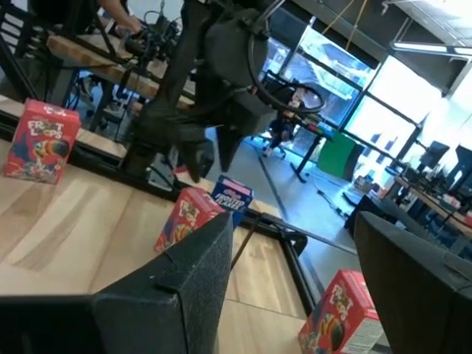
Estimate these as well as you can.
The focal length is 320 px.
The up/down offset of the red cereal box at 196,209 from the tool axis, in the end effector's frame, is 15.9 cm down.
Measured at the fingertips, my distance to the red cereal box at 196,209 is 38.6 cm.
